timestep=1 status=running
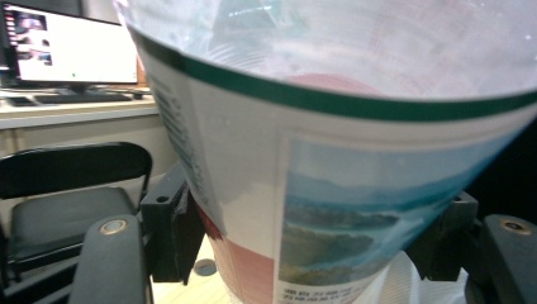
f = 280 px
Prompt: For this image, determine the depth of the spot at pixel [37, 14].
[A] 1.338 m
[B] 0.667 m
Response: A

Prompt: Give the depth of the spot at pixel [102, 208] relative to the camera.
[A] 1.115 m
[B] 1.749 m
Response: A

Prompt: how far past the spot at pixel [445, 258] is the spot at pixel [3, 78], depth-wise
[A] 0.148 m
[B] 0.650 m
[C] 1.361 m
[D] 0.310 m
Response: C

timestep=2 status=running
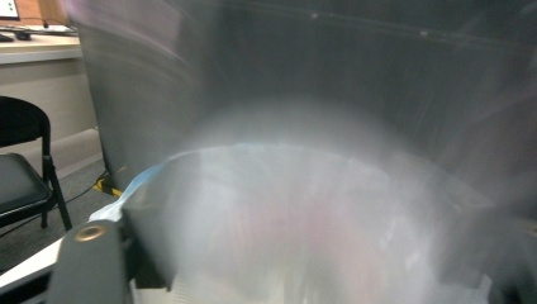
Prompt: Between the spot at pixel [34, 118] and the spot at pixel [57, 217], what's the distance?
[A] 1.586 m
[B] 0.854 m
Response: B

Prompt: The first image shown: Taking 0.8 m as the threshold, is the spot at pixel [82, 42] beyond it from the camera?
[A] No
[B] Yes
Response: B

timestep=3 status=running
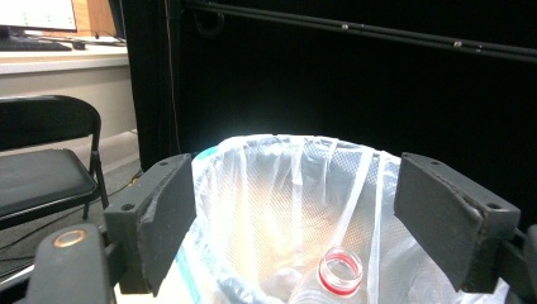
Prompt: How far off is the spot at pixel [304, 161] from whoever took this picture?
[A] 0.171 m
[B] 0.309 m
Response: B

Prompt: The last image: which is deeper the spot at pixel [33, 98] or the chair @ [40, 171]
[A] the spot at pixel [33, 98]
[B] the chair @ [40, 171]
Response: B

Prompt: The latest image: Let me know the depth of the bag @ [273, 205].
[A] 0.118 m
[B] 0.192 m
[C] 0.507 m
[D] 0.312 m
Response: D

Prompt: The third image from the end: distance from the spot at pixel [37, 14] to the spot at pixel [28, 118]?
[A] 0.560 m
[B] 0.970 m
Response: A

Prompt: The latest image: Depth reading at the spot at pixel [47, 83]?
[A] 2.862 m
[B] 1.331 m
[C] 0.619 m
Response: B

